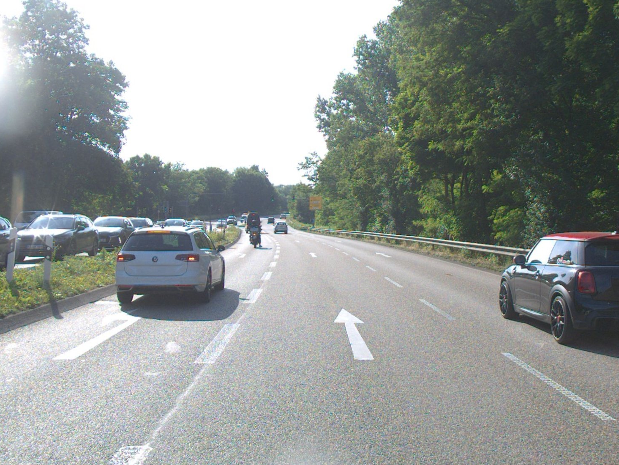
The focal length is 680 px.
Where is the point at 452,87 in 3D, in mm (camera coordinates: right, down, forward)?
(5686, -5506, 26993)

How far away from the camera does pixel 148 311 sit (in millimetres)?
12374

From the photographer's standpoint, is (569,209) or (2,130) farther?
(2,130)

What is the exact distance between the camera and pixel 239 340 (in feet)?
30.5

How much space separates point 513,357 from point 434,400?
7.51 feet

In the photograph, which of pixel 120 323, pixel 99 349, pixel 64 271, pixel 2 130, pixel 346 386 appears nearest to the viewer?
pixel 346 386

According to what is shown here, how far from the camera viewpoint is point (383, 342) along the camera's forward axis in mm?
9049

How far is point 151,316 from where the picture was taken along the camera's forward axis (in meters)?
11.7

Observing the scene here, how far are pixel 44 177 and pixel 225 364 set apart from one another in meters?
56.1

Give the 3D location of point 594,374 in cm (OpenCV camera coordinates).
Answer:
(301, 142, 714)

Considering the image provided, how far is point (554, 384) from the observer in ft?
21.6

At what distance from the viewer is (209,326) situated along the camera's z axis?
10530 mm

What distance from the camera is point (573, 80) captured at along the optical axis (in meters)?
22.1

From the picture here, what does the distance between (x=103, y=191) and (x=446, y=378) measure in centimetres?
7250

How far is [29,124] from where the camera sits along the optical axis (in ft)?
159

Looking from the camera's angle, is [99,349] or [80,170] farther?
[80,170]

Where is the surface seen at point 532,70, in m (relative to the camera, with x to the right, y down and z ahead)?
(7.69, -5.32, 23.31)

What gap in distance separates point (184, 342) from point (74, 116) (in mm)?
63697

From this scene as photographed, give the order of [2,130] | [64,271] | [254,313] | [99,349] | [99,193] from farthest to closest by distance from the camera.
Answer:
1. [99,193]
2. [2,130]
3. [64,271]
4. [254,313]
5. [99,349]

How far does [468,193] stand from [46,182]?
37.4m

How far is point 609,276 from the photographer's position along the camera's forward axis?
318 inches

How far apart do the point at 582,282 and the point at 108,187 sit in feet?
236

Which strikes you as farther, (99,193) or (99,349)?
(99,193)
